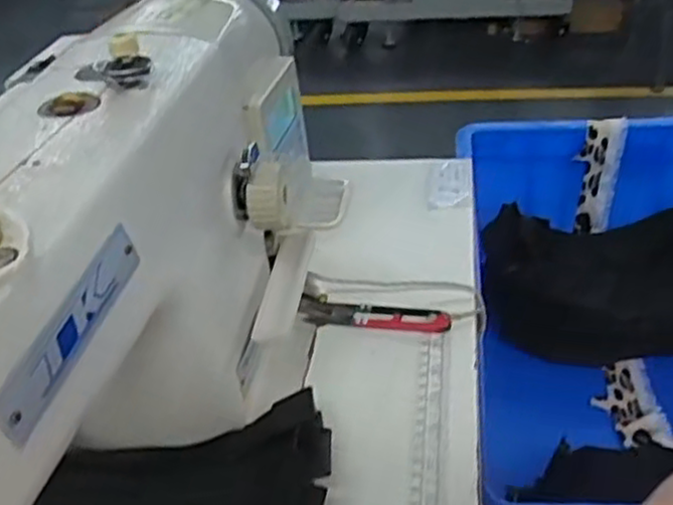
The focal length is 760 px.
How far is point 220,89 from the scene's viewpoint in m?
0.446

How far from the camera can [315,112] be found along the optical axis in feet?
9.263

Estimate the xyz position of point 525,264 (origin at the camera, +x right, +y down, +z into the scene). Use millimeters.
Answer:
(209, 13, 829)

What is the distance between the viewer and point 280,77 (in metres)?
0.514

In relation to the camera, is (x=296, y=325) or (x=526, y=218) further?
(x=526, y=218)

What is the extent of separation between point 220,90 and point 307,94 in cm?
244.4

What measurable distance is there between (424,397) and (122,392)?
186 mm

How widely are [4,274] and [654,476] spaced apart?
603 mm

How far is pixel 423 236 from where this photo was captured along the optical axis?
677mm

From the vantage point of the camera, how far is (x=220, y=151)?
1.433 feet

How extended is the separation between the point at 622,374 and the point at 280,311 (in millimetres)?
443

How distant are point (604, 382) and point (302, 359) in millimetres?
423

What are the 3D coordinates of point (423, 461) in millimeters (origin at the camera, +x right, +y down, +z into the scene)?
(51, 124, 446)

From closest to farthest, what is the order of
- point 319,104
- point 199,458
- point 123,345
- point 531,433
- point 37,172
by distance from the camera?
1. point 37,172
2. point 123,345
3. point 199,458
4. point 531,433
5. point 319,104

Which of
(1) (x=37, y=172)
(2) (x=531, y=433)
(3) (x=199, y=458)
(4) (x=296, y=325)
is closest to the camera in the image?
(1) (x=37, y=172)

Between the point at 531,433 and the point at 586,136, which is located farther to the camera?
the point at 586,136

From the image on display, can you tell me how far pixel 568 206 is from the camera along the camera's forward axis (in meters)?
0.919

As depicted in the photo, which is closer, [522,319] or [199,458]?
[199,458]

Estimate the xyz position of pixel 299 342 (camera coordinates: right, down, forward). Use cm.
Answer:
(-2.7, 6.5, 54.6)

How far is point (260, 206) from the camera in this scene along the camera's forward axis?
0.434m

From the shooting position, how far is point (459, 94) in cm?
285.1

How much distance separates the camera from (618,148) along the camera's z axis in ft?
2.873

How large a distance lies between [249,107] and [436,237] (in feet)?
0.863
